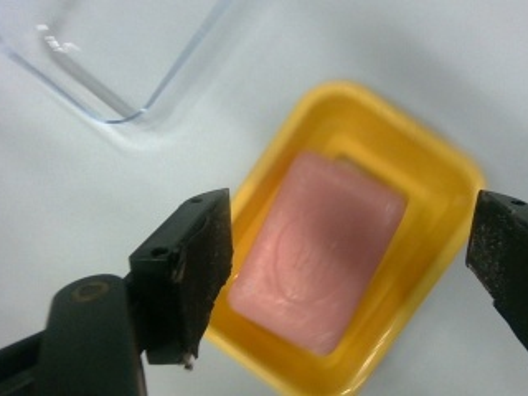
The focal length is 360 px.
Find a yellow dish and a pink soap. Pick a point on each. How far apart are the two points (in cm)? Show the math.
Yellow dish: pixel (342, 124), depth ≈ 17.3 cm
Pink soap: pixel (335, 212), depth ≈ 14.9 cm
Difference across the image ≈ 4.1 cm
Depth difference = 17.3 - 14.9 = 2.4 cm
Straight-line distance = √(difference across the image² + depth difference²) = √(4.1² + 2.4²) = 4.8 cm
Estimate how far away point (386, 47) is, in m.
0.19
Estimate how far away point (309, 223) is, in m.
0.15
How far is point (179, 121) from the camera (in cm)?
19.6
